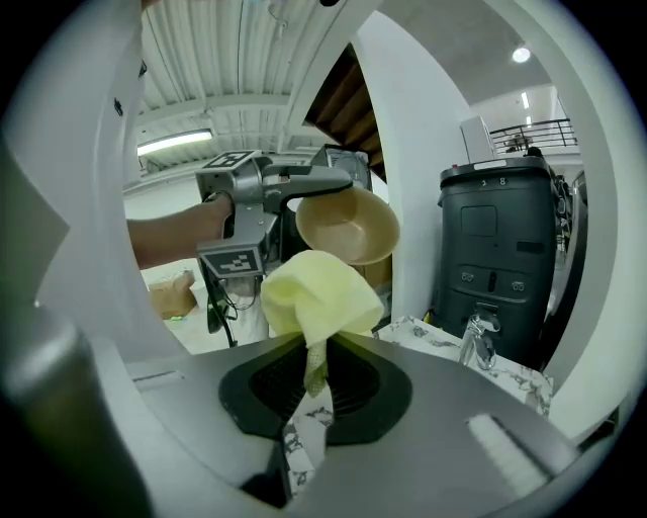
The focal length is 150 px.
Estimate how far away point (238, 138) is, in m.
2.076
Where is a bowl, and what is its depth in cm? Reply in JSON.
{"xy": [348, 225], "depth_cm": 21.1}
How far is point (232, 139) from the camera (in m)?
2.050
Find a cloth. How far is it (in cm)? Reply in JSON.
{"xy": [317, 294], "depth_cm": 9.7}
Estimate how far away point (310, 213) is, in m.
0.186
